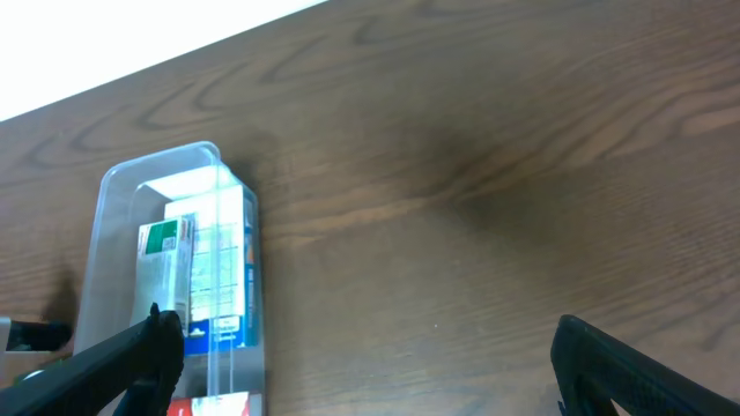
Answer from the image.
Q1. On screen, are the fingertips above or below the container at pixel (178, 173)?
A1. below

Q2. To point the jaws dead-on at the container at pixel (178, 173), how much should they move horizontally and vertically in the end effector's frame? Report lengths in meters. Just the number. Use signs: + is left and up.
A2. (0.199, -0.061)

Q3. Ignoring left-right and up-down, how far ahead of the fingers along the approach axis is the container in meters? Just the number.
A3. 0.298

